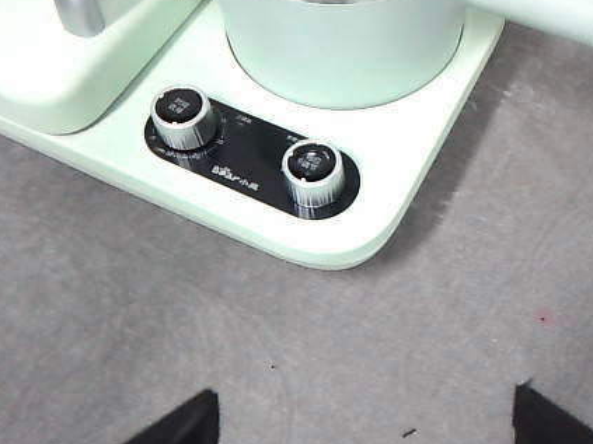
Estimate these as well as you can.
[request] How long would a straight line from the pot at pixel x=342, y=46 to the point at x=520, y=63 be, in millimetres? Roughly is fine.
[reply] 188 millimeters
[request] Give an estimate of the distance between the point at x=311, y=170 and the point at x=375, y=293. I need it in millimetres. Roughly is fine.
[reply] 90 millimeters
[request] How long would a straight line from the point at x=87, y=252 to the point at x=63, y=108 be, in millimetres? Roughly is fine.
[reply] 92 millimeters
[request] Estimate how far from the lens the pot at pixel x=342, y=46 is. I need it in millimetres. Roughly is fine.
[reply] 342 millimeters
